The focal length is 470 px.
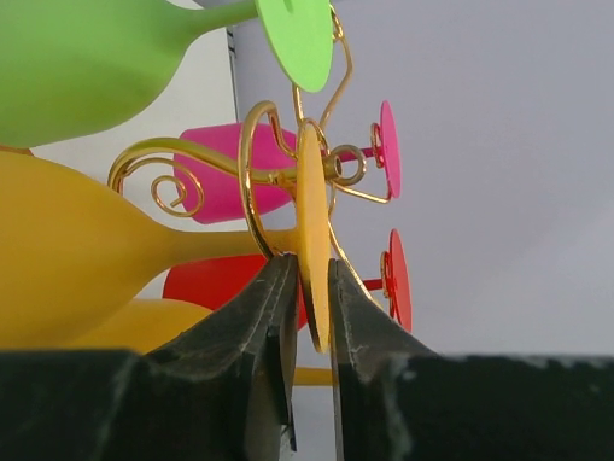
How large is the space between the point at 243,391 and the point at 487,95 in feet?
2.70

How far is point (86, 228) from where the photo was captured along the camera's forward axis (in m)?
0.18

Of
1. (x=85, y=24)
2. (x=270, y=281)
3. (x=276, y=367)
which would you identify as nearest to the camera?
(x=276, y=367)

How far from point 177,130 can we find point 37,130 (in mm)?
466

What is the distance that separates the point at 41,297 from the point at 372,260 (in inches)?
28.62

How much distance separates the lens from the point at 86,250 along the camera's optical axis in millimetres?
178

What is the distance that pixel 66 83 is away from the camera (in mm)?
207

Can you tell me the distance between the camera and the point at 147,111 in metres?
0.62

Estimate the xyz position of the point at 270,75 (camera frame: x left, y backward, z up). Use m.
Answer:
(0.070, -0.909, 0.301)

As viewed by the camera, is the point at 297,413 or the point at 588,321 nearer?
the point at 588,321

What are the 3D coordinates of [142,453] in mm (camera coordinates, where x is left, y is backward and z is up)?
(14, -41, -19)

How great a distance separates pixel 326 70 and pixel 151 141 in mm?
119

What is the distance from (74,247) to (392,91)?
2.432ft

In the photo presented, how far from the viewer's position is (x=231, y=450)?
6.4 cm

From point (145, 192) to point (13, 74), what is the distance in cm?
41.1

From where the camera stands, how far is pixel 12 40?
198 millimetres

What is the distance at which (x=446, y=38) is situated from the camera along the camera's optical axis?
79.1 centimetres

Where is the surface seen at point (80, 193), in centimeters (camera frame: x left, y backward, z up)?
(8.7, -18.5, 1.4)

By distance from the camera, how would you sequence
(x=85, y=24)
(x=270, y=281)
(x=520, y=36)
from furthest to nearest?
(x=520, y=36), (x=85, y=24), (x=270, y=281)

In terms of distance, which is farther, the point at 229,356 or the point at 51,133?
the point at 51,133

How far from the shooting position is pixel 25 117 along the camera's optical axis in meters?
0.22

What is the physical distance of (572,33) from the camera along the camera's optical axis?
2.384 ft
